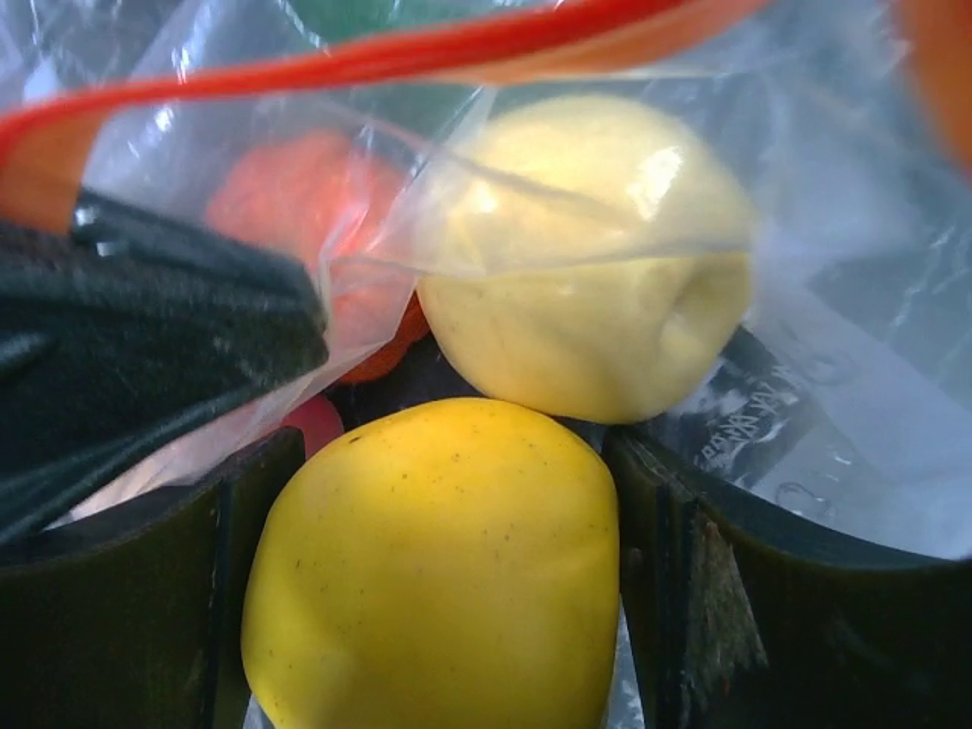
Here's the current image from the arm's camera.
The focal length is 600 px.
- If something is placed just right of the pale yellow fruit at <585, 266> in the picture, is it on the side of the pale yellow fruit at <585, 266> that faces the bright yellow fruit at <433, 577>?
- no
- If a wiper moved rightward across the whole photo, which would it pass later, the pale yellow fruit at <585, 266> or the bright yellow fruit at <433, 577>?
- the pale yellow fruit
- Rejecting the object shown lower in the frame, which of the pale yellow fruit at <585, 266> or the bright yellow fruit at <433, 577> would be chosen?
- the pale yellow fruit
